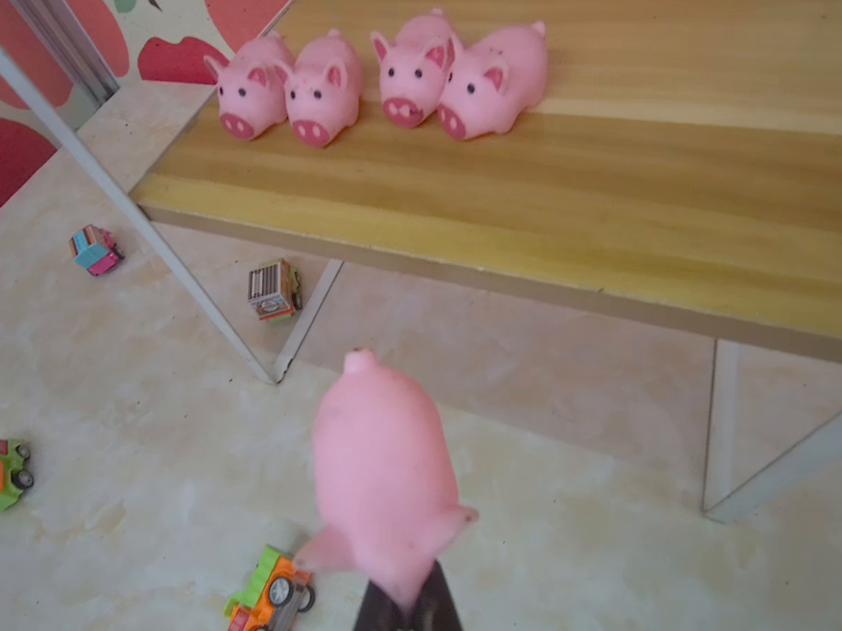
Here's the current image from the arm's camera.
Question: A graduated filter darkens the photo progressively toward its top edge. Which of the pink pig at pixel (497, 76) or the orange-and-green truck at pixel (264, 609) gets darkened more?
Answer: the pink pig

Question: Looking from the bottom of the picture upward, is the pink pig seen later than the orange-and-green truck?
Answer: yes

Question: Where should a text box go to avoid covering the orange-and-green truck, left or right?
Answer: right

Question: If the wrist camera were aimed at the pink pig, which way should it pan to aim at the orange-and-green truck, left or right?
Answer: left

